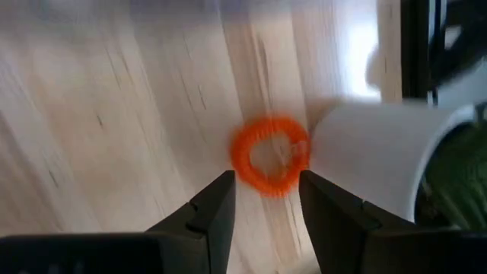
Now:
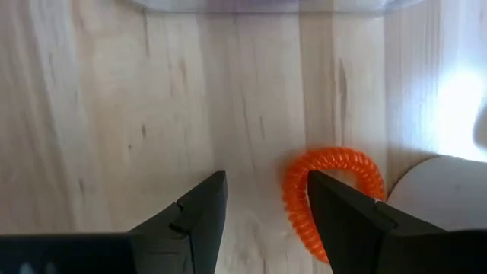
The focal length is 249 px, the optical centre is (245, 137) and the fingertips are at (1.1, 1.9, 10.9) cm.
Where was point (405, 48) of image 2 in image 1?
[308, 18]
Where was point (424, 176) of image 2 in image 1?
[340, 124]
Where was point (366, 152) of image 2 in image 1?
[289, 109]
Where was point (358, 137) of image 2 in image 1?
[281, 98]
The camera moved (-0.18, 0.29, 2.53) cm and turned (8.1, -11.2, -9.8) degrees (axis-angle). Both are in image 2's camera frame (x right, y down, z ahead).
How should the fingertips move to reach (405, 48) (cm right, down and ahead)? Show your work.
Same point in image 1: (308, 18)
Lens distortion: small
Corrected for the turn = (308, 18) rotated by (-8.1, 11.2, 9.8) degrees = (375, 68)
Disparity in x = 375 − 405 = -30 px
Pixels from centre = 375 − 245 = 130 px
Depth = (focal length × move right − pixels from centre × move ahead) / disparity = (249 × (-0.18) − 130 × 2.53) / (-30) = (-44.82 − 328.9) / (-30) = -373.72 / (-30) = 12.5 cm
Right of the camera = (x − centre x) × depth / focal length = (405 − 245) × 12.5 / 249 = 8.0 cm
Down from the camera = (y − centre y) × depth / focal length = (48 − 137) × 12.5 / 249 = -4.5 cm
From the fingertips = (right, down, depth) − fingertips = (8.0, -4.5, 12.5) − (1.1, 1.9, 10.9) = (6.9, -6.4, 1.6) cm
Between the fingers? no
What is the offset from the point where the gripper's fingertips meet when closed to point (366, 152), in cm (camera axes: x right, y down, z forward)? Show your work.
Same point in image 1: (289, 109)
Lens distortion: small
Corrected for the turn = (289, 109) rotated by (-8.1, 11.2, 9.8) degrees = (343, 156)
Disparity in x = 343 − 366 = -23 px
Pixels from centre = 343 − 245 = 98 px
Depth = (focal length × move right − pixels from centre × move ahead) / disparity = (249 × (-0.18) − 98 × 2.53) / (-23) = (-44.82 − 247.94) / (-23) = -292.76 / (-23) = 12.7 cm
Right of the camera = (x − centre x) × depth / focal length = (366 − 245) × 12.7 / 249 = 6.2 cm
Down from the camera = (y − centre y) × depth / focal length = (152 − 137) × 12.7 / 249 = 0.8 cm
From the fingertips = (right, down, depth) − fingertips = (6.2, 0.8, 12.7) − (1.1, 1.9, 10.9) = (5.1, -1.1, 1.8) cm
Between the fingers? no
